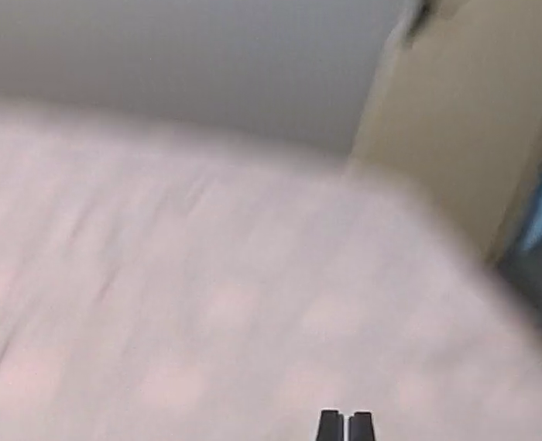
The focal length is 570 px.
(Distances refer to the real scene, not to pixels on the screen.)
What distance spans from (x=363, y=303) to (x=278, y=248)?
0.166 meters

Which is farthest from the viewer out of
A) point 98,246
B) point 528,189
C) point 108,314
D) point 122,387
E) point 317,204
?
point 528,189

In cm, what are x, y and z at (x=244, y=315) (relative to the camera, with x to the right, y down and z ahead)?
(-3.4, 11.8, 73.0)

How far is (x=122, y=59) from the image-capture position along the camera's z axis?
186.2cm

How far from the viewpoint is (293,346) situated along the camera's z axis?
698 millimetres

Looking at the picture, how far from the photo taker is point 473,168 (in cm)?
215.4

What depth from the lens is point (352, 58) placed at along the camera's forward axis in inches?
76.37

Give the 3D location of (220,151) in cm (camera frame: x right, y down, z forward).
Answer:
(-10.9, -14.7, 124.4)

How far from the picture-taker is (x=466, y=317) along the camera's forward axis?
34.01 inches

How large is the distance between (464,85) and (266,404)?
1.721 meters

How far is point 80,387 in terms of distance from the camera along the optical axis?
0.549 metres

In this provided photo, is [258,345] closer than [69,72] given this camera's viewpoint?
Yes

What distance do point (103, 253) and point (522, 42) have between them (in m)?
1.776

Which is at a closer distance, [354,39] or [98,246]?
[98,246]

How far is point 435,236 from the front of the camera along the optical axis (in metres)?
1.124

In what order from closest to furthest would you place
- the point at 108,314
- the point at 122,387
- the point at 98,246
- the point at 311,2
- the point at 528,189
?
1. the point at 122,387
2. the point at 108,314
3. the point at 98,246
4. the point at 311,2
5. the point at 528,189

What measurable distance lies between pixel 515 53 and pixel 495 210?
644 millimetres

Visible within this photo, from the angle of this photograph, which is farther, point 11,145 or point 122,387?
point 11,145

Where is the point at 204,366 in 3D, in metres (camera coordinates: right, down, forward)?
(-0.074, 0.158, 0.625)

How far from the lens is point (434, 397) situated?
26.41 inches

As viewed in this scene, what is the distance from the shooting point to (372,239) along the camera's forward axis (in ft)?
3.404

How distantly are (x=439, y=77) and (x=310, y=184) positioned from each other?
1044 millimetres

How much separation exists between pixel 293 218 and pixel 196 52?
1058 mm
